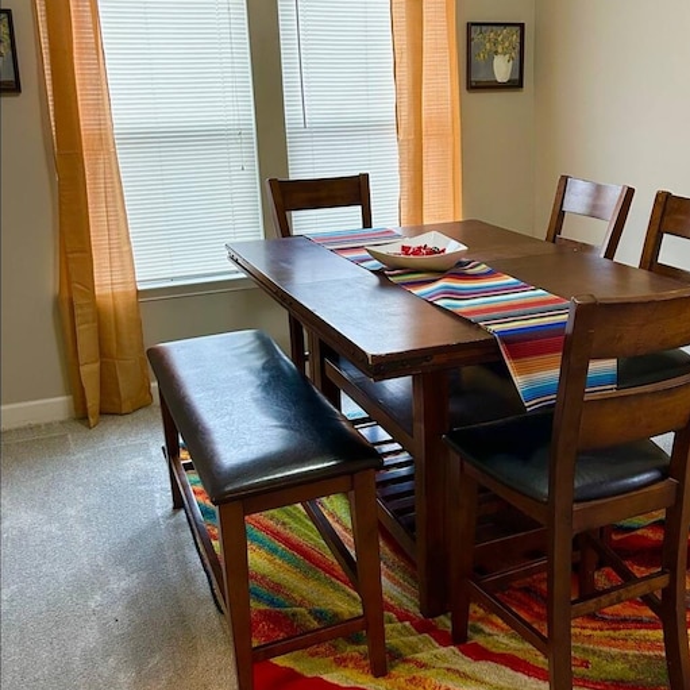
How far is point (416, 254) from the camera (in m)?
2.465
